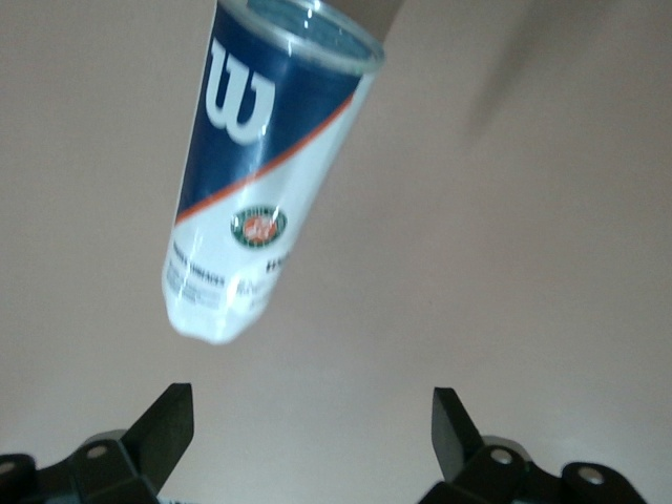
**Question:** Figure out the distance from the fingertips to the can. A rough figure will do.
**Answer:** The fingertips are 5 inches from the can.

